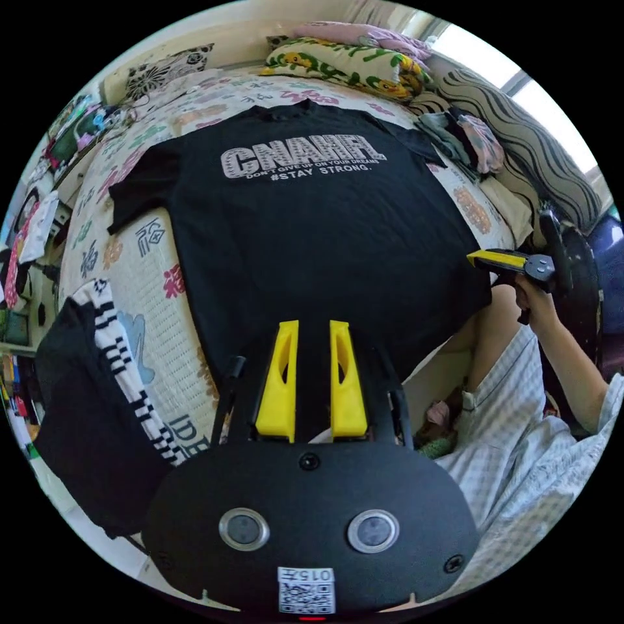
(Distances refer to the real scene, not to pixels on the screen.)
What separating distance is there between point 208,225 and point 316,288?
260 mm

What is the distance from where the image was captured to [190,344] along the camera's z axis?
27.9cm

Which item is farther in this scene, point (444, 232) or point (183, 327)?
point (444, 232)

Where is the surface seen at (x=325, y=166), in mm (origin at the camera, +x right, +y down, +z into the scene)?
(27, -394, 378)

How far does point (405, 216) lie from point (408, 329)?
0.280m

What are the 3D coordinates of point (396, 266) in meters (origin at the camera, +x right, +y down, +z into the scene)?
(0.170, -0.109, 0.355)

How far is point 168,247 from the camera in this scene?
0.957 ft

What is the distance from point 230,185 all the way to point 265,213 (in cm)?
13.5

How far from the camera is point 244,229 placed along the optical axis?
1.037ft

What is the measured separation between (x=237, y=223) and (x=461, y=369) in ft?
5.583

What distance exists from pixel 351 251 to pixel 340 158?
316 millimetres

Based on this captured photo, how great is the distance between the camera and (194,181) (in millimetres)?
314

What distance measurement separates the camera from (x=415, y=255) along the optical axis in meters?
0.368

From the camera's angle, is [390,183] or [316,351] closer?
[316,351]

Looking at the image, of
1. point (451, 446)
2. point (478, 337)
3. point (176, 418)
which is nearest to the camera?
point (176, 418)

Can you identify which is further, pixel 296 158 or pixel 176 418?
pixel 296 158

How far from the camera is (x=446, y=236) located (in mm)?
396

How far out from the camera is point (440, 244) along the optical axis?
388 millimetres

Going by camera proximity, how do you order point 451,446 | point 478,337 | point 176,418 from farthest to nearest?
point 478,337 > point 451,446 > point 176,418

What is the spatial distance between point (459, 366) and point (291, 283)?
155.3 centimetres

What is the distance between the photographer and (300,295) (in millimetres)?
315

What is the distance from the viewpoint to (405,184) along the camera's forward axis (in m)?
0.412

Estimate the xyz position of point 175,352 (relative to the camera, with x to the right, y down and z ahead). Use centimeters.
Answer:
(-25.6, 6.2, 27.2)
